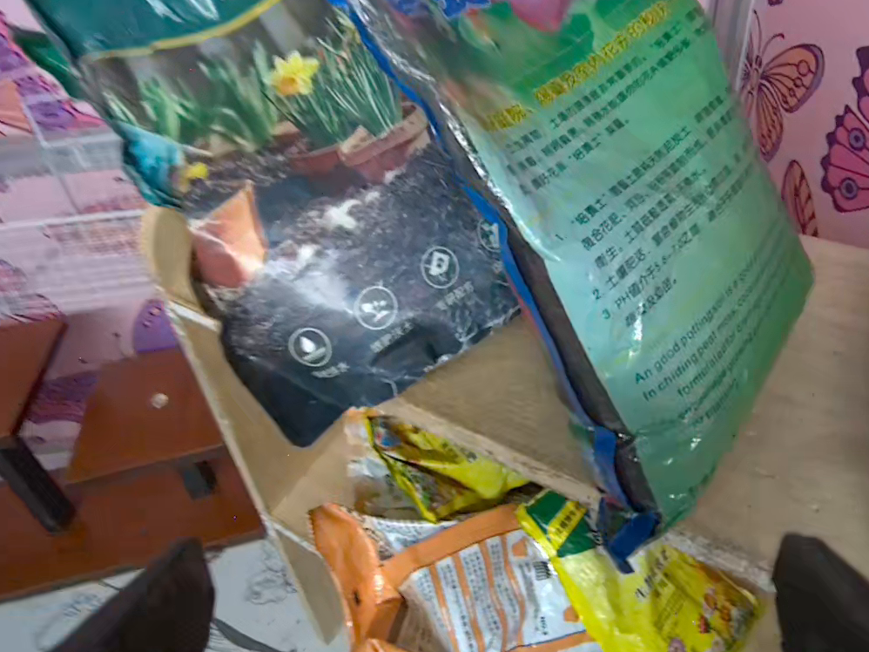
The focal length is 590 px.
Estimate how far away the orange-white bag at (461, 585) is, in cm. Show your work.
True size ~ 12.8 cm
Edge pixels: (346, 616), (547, 562)
Apparent size = sqrt((547 - 346)**2 + (616 - 562)**2) = 208 px
Depth = focal length * true size / apparent size = 590 * 12.8 / 208 = 36.3 cm
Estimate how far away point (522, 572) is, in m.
0.357
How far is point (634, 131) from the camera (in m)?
0.212
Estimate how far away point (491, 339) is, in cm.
29.6
